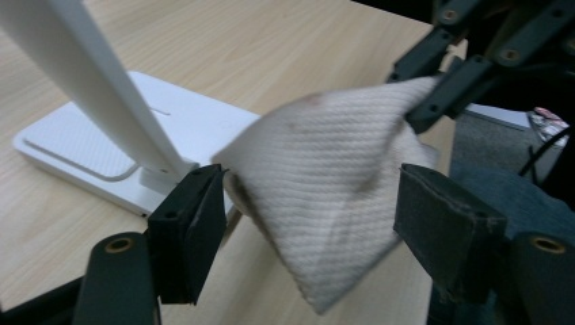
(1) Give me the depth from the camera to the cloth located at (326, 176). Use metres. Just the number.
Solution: 0.119
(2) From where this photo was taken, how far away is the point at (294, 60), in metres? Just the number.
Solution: 0.349
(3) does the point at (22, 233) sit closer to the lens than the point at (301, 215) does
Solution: no
